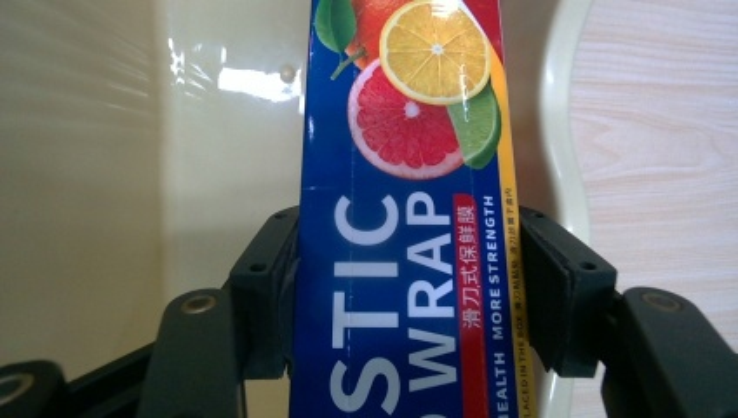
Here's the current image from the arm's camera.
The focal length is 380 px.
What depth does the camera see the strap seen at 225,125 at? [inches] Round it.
not visible
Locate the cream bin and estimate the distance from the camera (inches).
218,131, 9 inches
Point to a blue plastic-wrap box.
401,262
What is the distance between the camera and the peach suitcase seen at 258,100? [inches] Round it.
not in this picture
